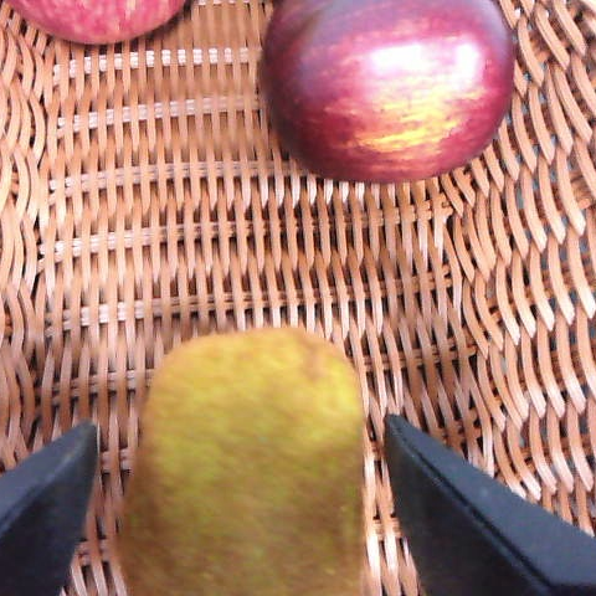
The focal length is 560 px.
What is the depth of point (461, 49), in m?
0.131
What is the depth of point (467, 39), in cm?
13.1
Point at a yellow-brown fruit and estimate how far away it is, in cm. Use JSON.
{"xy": [247, 467], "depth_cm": 11.0}
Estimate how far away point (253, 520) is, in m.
0.108
